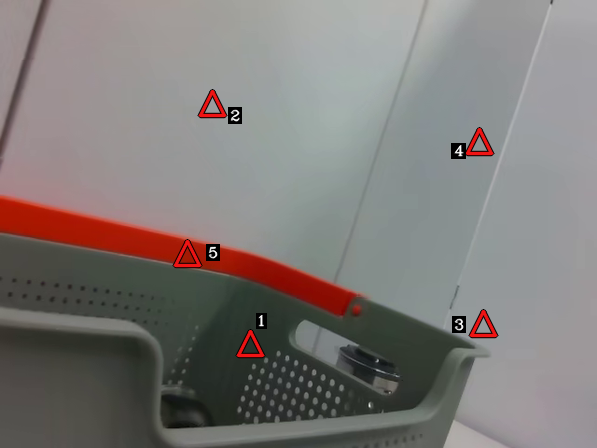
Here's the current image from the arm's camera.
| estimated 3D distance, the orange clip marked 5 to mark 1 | 4.0 inches |
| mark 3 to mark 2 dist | 25.8 inches |
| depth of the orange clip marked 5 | 19.1 inches |
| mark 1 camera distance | 20.2 inches |
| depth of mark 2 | 19.4 inches |
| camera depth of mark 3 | 37.4 inches |
